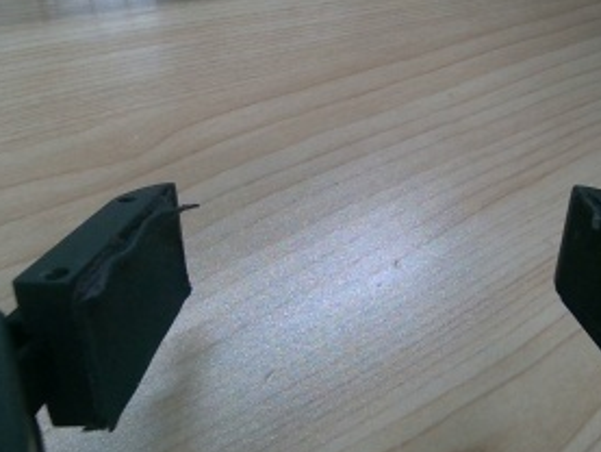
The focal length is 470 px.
pixel 528,377 depth value = 129 millimeters
front-most of pixel 53,101, pixel 582,433 = pixel 582,433
measured depth of pixel 113,24 = 185 millimeters
farther item, pixel 293,114 vs pixel 389,235 = pixel 293,114
distance camera to pixel 324,242 = 145 millimeters
straight-line distance pixel 528,377 to pixel 293,114 = 115 millimeters
Distance (pixel 113,24, pixel 53,101) = 44 millimeters
